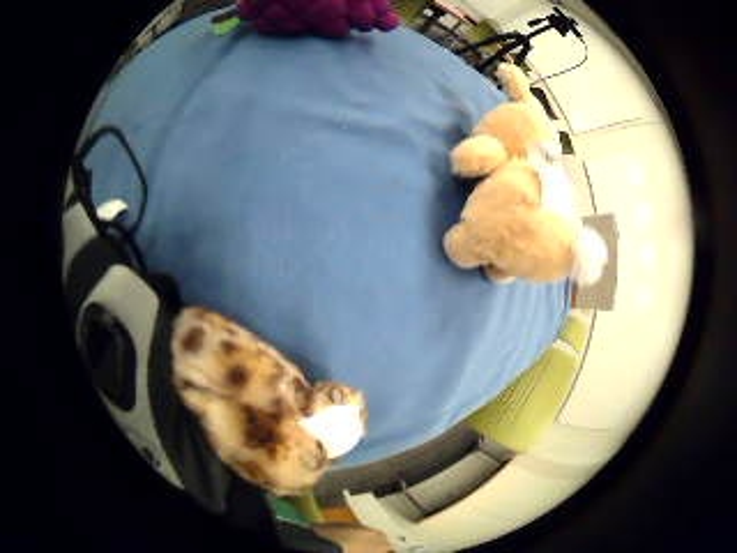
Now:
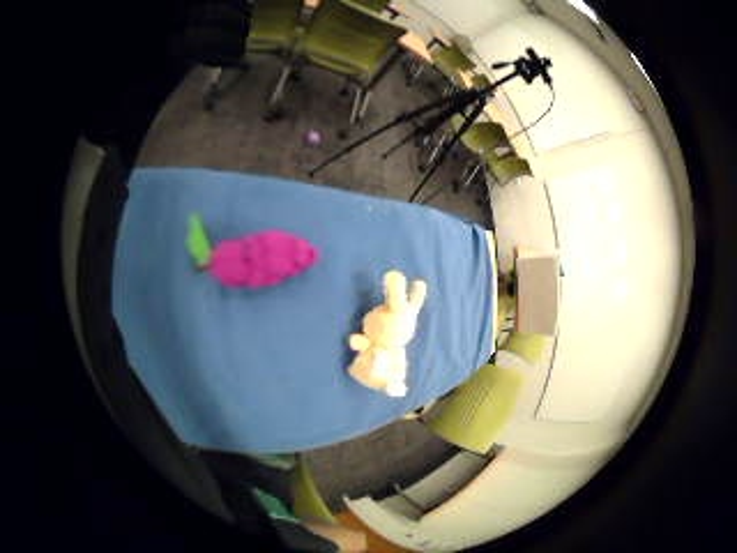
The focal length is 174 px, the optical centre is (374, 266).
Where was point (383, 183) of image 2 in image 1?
hidden
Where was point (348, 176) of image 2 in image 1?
hidden
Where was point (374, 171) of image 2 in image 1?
hidden
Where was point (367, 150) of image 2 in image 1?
hidden
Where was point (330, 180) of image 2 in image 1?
hidden
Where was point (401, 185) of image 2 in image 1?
hidden
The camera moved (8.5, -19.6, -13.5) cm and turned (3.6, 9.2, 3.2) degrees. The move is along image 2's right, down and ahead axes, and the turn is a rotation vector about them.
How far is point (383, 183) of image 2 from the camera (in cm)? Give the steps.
Same point in image 1: hidden, so can't triangulate
Depth by eye ≈ 126.1 cm
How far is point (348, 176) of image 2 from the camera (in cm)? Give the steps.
Same point in image 1: hidden, so can't triangulate
Depth by eye ≈ 111.8 cm
